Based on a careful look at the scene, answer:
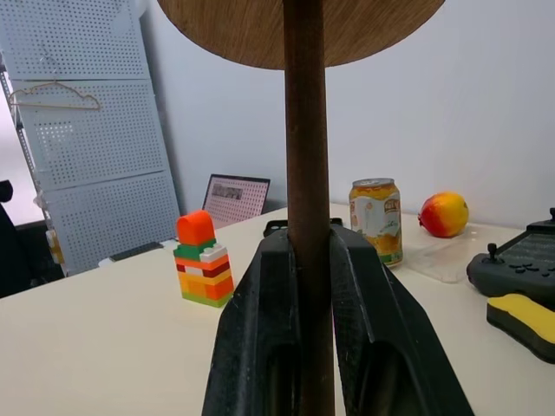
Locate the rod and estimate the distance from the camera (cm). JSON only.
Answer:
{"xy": [305, 131], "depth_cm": 9.2}

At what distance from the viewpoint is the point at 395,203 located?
0.44m

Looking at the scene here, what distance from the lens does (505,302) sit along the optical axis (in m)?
0.31

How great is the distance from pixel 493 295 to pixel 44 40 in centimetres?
144.4

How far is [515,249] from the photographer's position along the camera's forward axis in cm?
39.8

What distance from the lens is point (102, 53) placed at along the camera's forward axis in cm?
125.8

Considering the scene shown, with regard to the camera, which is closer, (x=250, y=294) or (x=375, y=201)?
(x=250, y=294)

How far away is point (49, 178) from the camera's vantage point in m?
1.20

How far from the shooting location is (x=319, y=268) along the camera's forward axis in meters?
0.09

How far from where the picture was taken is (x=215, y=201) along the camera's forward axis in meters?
1.08

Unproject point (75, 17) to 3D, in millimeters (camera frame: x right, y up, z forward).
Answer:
(-700, 675, 1194)

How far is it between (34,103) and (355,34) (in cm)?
136.0

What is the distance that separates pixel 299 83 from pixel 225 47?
58 mm

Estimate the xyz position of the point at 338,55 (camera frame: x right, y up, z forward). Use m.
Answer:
(0.027, 0.063, 0.141)

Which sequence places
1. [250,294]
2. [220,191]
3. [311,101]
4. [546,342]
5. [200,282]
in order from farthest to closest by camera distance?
[220,191] → [200,282] → [546,342] → [311,101] → [250,294]

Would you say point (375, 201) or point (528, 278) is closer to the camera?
point (528, 278)

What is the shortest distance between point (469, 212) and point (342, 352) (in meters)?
0.61

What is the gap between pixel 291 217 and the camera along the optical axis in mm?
93
